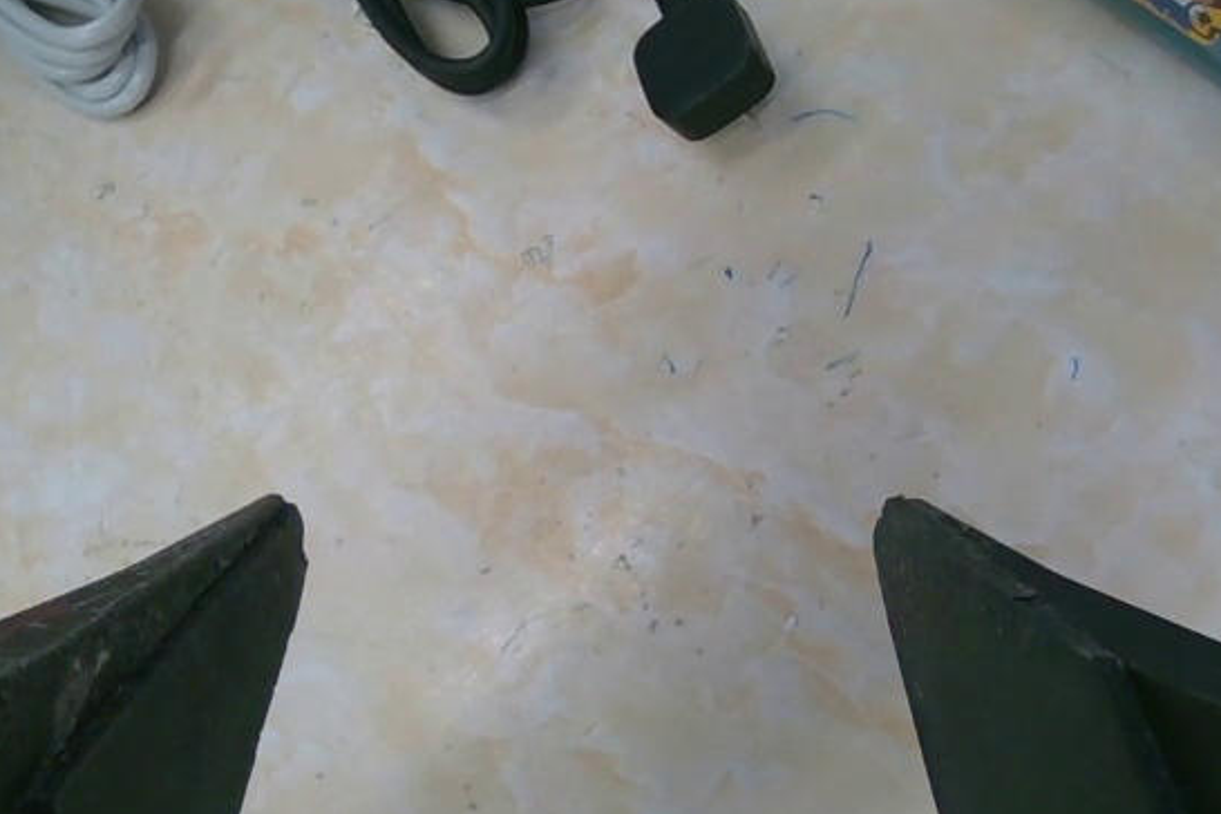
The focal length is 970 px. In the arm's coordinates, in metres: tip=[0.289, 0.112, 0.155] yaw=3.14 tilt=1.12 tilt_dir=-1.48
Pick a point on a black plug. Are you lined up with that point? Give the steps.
Black plug: at (701, 63)
Going straight down, the gripper lands at: (691, 568)
Gap right in the image: about 0.009 m
Gap up in the image: about 0.139 m
Image right, in the arm's axes = (cos(yaw), sin(yaw)) = (cos(3.14), sin(3.14)) = (-1.000, 0.002)
Image up, in the arm's axes = (-sin(yaw), cos(yaw)) = (-0.002, -1.000)
Move = gap right * image right + gap up * image up = 0.009 * (-1.000, 0.002) + 0.139 * (-0.002, -1.000) = (-0.009, -0.139) m
New position = tip + move = (0.289, 0.112) + (-0.009, -0.139) = (0.280, -0.027) m
Length of the move = sqrt((-0.009)^2 + (-0.139)^2) = 0.139 m
Lined up (within 0.02 m)? 0.139 >= 0.02, so no
